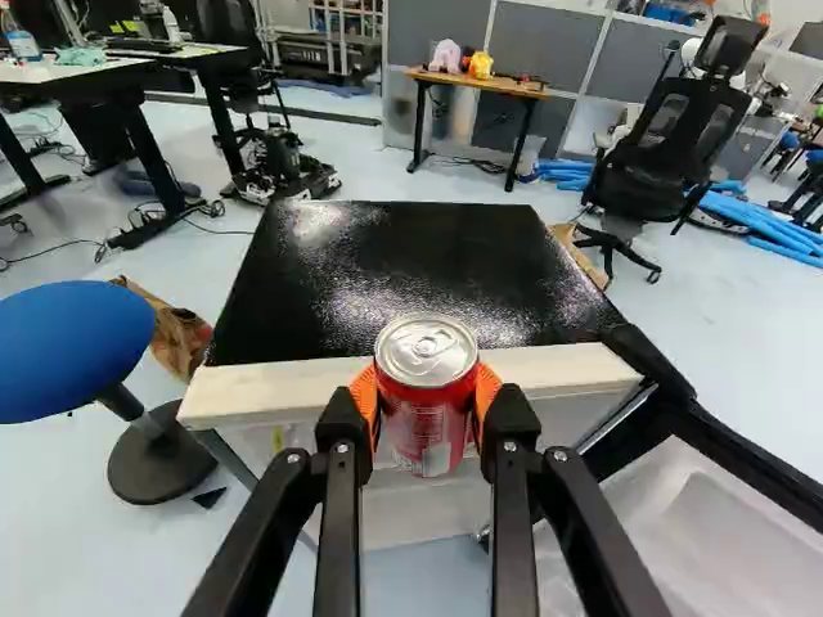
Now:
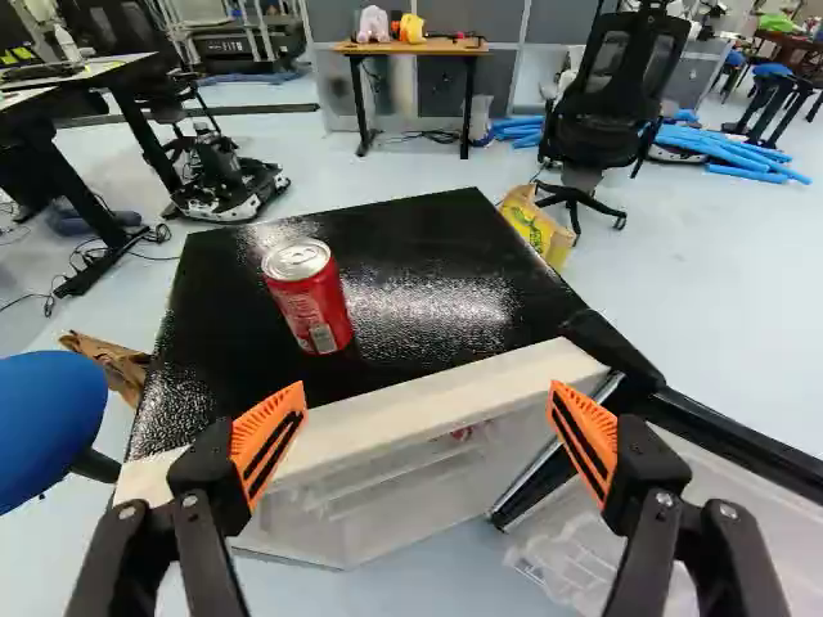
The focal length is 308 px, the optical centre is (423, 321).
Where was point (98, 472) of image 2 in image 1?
[122, 406]
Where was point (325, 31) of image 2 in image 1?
[400, 56]
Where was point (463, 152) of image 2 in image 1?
[508, 184]
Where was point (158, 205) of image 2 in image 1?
[218, 183]
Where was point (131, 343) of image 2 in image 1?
[169, 302]
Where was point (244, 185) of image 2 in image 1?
[301, 179]
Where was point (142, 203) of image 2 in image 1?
[202, 179]
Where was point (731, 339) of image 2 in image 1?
[751, 411]
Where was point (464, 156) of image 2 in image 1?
[509, 188]
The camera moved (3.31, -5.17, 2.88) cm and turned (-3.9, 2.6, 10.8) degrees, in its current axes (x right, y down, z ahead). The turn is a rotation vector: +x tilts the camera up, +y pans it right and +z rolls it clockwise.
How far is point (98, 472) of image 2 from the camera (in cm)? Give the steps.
In image 1: (122, 406)
Lens distortion: too large to triangulate
Depth by eye ~ 64.6 cm
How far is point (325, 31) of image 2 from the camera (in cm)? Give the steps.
In image 1: (400, 56)
Lens distortion: small
With the camera's turn undone = (400, 56) rotated by (3.9, -2.6, -10.8) degrees = (329, 26)
Shift in y = 26 - 31 = -5 px, too small to triangulate
Depth by eye ~ 237.9 cm
